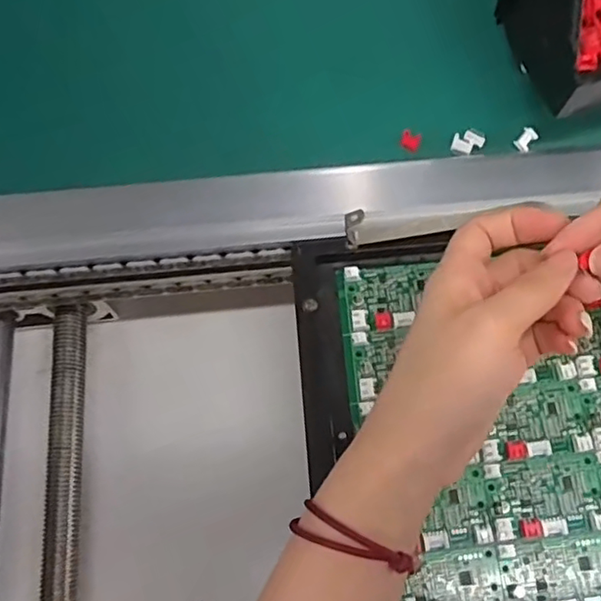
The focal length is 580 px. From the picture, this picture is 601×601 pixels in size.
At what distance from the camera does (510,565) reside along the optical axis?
9.90 inches

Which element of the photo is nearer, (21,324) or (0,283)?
(0,283)

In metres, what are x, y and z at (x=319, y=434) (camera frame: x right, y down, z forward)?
(0.010, 0.069, 0.288)

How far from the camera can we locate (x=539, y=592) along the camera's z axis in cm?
24.5

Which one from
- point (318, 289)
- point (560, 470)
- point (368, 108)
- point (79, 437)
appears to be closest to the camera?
point (560, 470)

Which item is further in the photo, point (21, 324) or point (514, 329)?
point (21, 324)

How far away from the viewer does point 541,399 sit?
287 millimetres

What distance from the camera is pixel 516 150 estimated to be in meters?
0.350

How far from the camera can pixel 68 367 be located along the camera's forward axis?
38.2cm

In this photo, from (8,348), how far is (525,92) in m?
0.359

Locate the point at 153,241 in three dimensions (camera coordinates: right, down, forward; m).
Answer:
(-0.080, -0.030, 0.346)

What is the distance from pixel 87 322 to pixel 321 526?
0.276m

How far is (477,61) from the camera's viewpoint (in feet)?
1.228

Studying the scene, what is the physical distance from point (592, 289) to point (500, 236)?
0.044 m

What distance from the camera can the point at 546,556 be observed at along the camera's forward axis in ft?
0.825

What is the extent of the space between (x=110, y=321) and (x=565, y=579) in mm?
335

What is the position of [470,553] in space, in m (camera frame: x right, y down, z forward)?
(0.081, 0.121, 0.256)

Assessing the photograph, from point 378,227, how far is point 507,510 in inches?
6.42

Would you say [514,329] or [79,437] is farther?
[79,437]

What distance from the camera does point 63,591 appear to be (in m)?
0.319

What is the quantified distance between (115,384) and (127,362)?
0.78 inches

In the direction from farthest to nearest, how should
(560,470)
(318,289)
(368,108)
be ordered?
1. (368,108)
2. (318,289)
3. (560,470)

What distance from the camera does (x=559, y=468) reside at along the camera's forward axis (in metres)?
0.270
